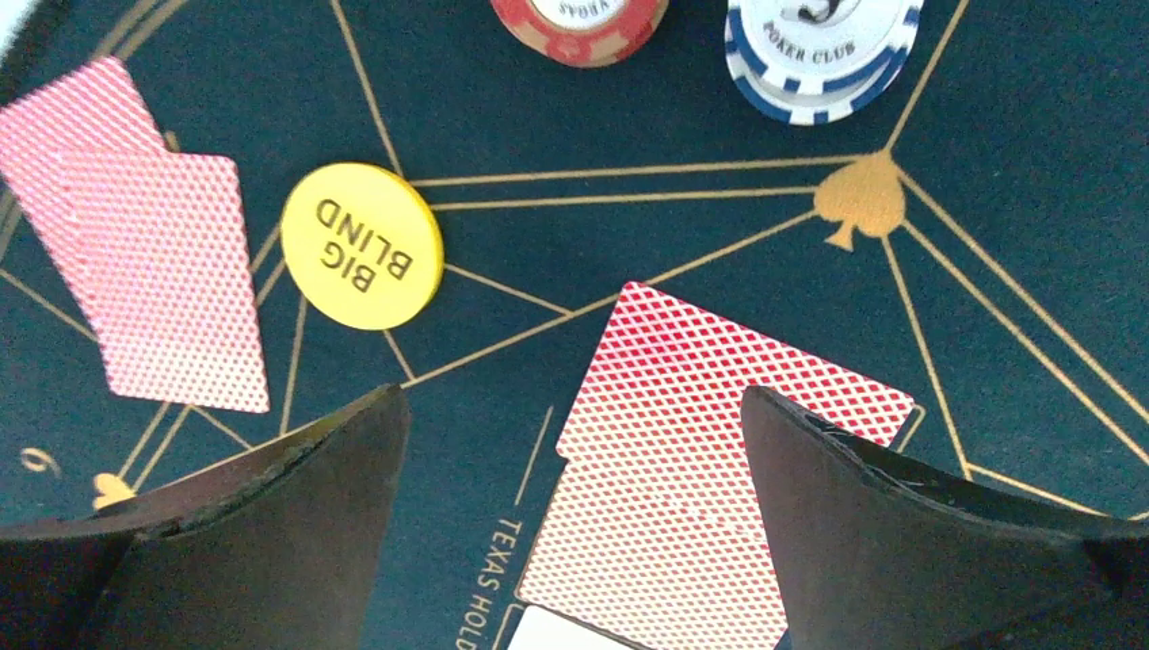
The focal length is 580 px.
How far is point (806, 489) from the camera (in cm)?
10.5
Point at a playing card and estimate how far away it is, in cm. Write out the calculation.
Location: (157, 203)
Edge pixels: (146, 154), (181, 402)
Apparent size = √((181 - 146)² + (402 - 154)²) = 250 px
Physical size ≈ 8.7 cm
Depth = focal length · physical size / apparent size = 580 · 8.7 / 250 = 20.2 cm
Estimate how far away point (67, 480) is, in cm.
23.6
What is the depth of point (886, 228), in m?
0.15
